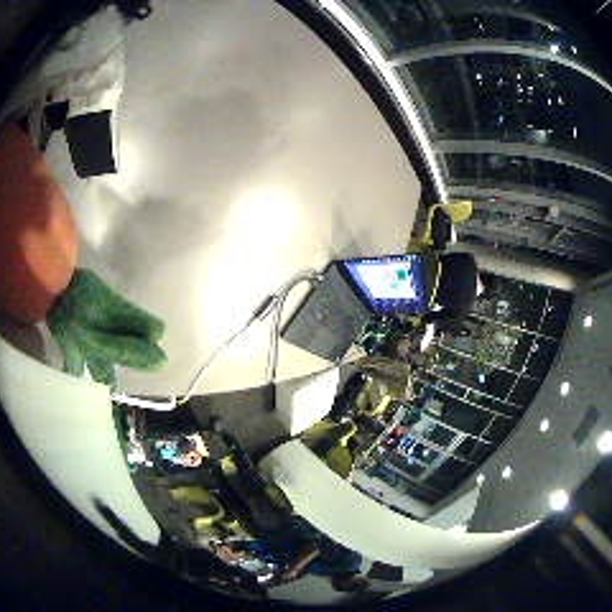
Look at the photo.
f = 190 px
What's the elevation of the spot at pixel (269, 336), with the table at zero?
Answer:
Approx. 0.0cm.
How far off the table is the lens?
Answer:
Approx. 35.2cm.
